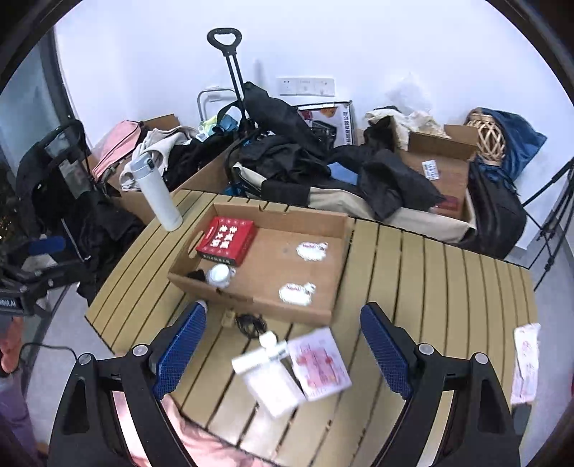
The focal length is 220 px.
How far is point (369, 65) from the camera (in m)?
0.592
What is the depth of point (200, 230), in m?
0.474
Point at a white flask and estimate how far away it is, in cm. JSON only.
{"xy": [154, 194], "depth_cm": 47.1}
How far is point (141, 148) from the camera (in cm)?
78.1
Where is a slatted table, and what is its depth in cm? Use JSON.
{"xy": [430, 272], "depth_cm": 39.0}
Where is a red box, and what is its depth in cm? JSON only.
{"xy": [226, 237], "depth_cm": 47.1}
